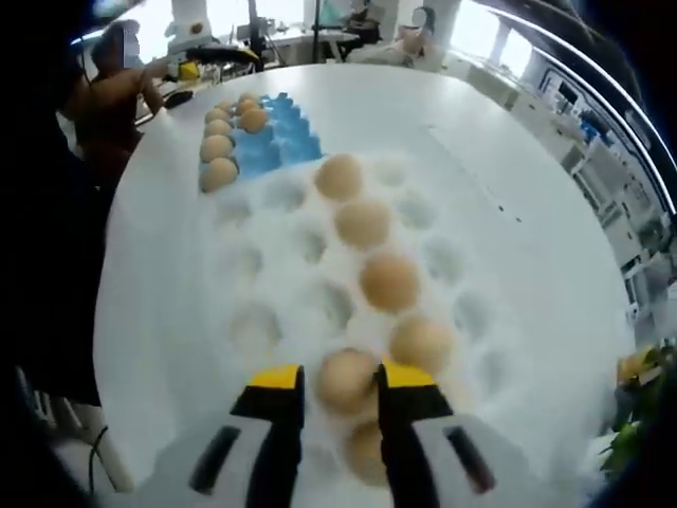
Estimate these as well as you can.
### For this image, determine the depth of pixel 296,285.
Looks like 155 mm.

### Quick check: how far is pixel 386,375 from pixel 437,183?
~248 mm

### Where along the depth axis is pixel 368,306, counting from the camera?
148 mm.

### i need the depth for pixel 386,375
Roughly 92 mm.

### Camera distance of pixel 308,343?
Looks like 139 mm.

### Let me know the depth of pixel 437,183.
Roughly 257 mm from the viewpoint.

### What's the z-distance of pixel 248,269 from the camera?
Around 161 mm.

